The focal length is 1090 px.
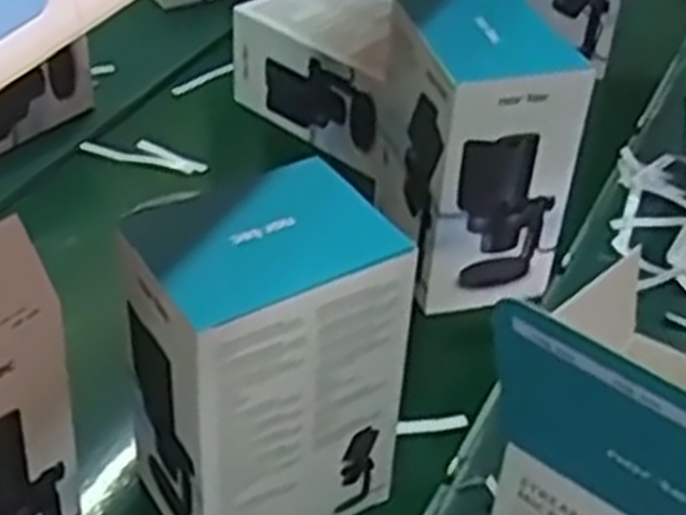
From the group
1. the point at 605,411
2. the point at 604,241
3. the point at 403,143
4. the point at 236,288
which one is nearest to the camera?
the point at 605,411

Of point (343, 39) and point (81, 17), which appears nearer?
point (81, 17)

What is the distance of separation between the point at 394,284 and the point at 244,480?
16.4cm

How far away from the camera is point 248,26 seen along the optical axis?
114.5 cm

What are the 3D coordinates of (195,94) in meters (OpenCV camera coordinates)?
(-0.166, -0.184, 1.215)

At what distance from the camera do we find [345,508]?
30.52 inches

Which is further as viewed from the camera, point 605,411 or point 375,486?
point 375,486

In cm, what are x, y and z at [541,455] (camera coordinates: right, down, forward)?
(9.2, 9.2, 51.1)

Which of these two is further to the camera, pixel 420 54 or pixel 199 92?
pixel 199 92

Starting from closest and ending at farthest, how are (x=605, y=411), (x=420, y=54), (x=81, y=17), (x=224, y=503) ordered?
(x=81, y=17)
(x=605, y=411)
(x=224, y=503)
(x=420, y=54)

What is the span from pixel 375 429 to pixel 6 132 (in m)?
0.556

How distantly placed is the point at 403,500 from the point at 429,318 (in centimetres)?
19.0

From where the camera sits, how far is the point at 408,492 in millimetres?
837

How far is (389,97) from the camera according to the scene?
3.229 ft

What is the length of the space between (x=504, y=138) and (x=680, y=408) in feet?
1.621

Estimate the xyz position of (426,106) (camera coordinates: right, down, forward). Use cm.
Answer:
(6.7, -12.2, 87.9)

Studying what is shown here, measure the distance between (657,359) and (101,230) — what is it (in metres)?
0.742

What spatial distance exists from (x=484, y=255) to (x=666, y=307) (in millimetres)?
180

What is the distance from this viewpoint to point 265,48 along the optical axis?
1144mm

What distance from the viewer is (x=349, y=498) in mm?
767

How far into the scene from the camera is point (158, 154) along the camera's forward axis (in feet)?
3.714

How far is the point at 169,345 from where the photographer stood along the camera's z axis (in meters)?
0.639

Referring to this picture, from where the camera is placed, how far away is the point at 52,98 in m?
1.124
